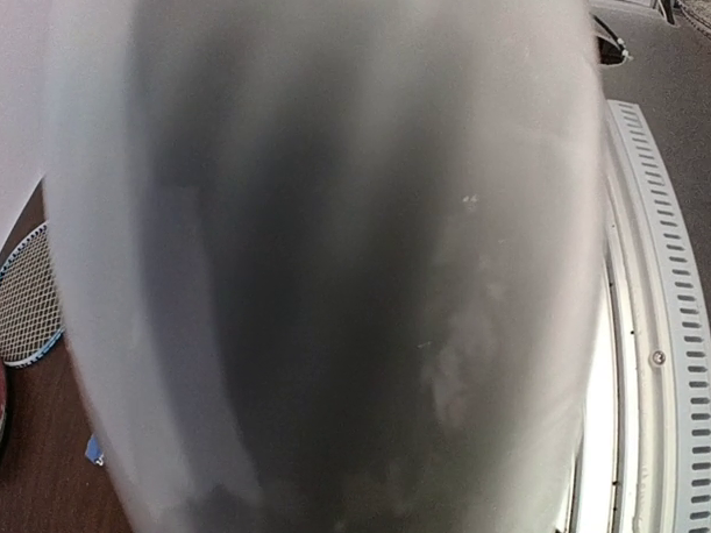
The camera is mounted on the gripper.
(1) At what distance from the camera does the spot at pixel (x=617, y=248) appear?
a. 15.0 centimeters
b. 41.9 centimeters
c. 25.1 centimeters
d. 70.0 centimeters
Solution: c. 25.1 centimeters
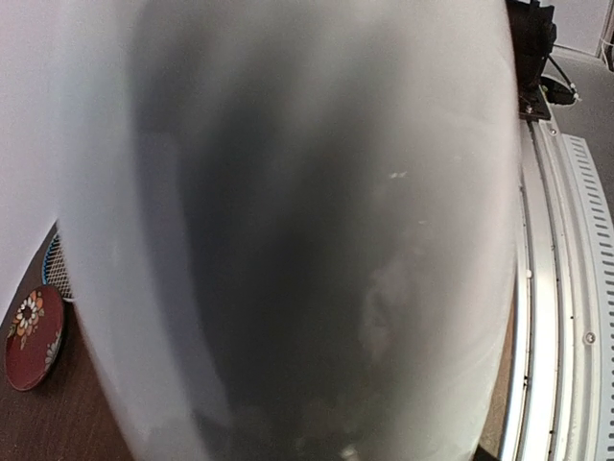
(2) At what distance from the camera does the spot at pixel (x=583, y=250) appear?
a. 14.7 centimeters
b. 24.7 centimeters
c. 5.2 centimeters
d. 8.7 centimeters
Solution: b. 24.7 centimeters
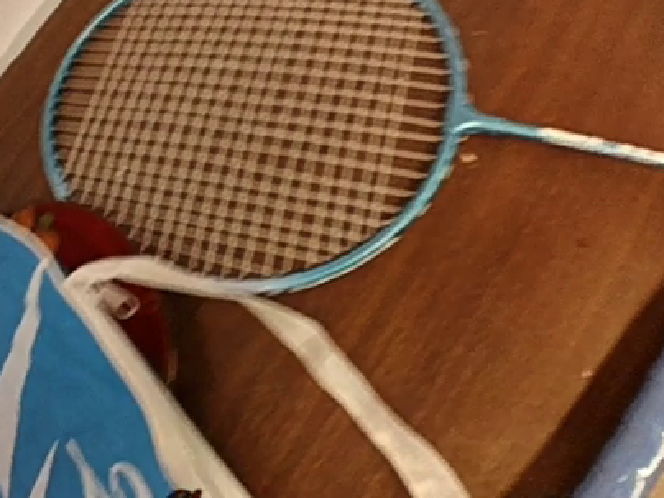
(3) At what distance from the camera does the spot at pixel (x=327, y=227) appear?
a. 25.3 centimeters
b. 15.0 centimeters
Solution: a. 25.3 centimeters
